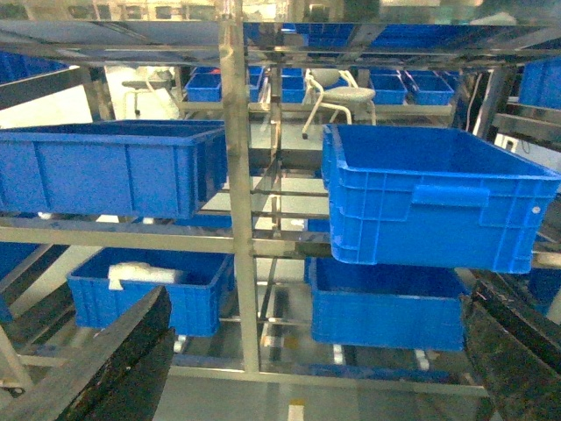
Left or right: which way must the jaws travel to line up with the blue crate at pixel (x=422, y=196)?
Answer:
right
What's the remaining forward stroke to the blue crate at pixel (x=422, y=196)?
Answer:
approx. 0.377 metres
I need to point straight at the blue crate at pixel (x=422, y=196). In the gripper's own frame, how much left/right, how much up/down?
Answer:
0.185 metres right; 0.162 metres down
